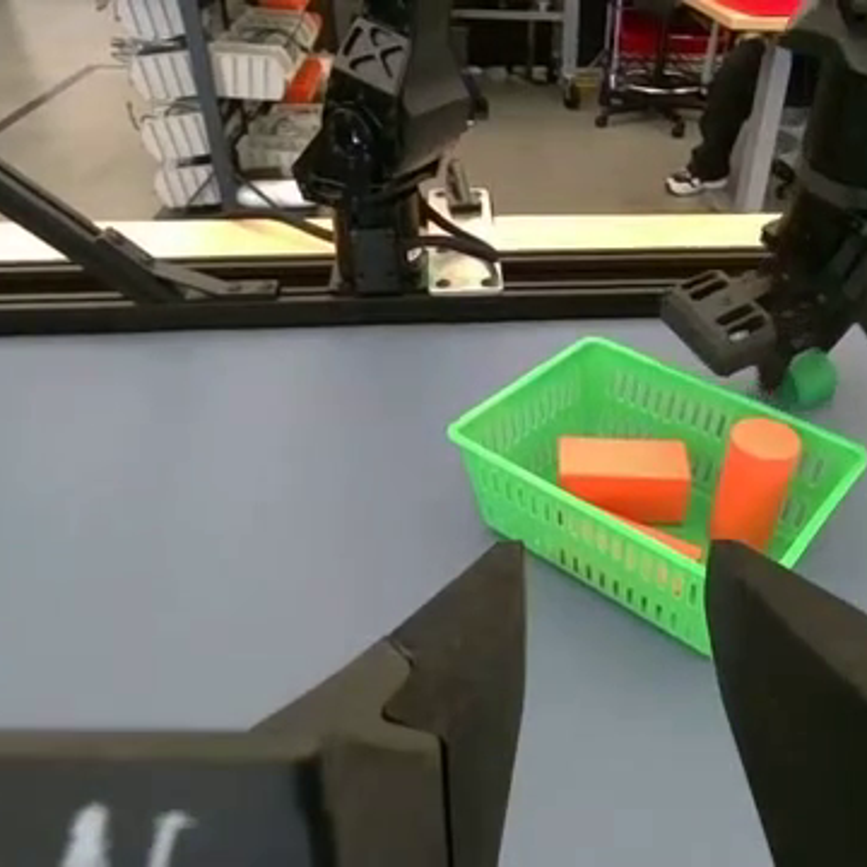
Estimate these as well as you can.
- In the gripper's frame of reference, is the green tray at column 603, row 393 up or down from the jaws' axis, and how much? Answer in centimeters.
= down 6.5
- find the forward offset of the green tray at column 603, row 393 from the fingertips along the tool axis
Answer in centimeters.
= 28.8
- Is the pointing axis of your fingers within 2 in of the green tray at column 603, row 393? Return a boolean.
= false
